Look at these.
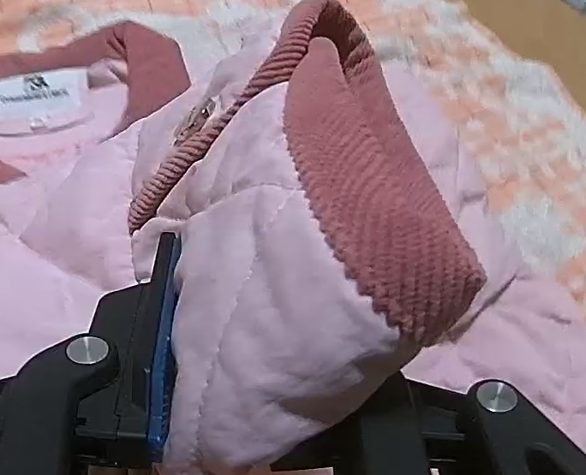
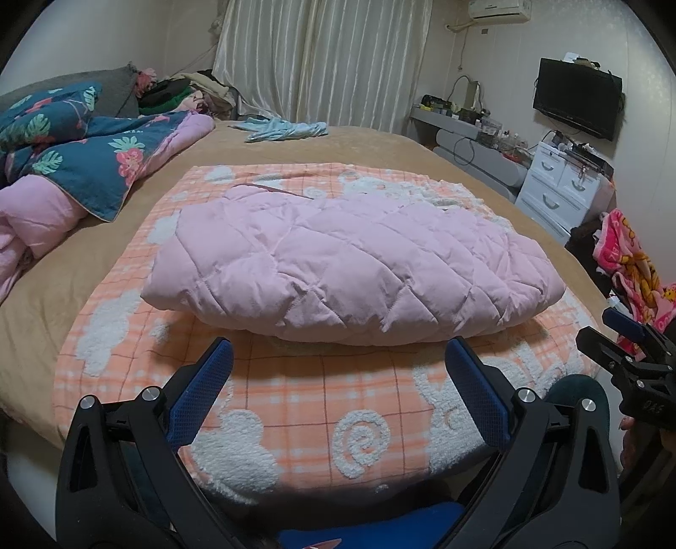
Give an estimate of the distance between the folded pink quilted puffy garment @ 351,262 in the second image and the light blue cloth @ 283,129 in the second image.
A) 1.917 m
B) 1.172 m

B) 1.172 m

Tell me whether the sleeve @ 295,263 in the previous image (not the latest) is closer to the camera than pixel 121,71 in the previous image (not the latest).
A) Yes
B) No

A) Yes

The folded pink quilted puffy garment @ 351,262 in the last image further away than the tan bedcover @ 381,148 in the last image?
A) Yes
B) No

B) No

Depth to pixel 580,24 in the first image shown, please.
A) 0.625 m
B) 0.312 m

A) 0.625 m

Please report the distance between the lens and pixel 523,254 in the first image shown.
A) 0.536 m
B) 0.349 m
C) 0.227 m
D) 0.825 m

B) 0.349 m

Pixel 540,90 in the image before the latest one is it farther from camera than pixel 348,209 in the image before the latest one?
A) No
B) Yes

B) Yes

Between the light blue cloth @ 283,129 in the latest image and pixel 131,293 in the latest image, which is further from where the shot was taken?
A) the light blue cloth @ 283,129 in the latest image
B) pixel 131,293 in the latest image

A) the light blue cloth @ 283,129 in the latest image

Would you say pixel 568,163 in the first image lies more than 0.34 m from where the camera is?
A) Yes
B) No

A) Yes

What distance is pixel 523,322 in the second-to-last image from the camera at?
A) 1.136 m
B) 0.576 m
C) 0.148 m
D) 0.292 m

D) 0.292 m

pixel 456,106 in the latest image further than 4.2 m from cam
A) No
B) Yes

A) No

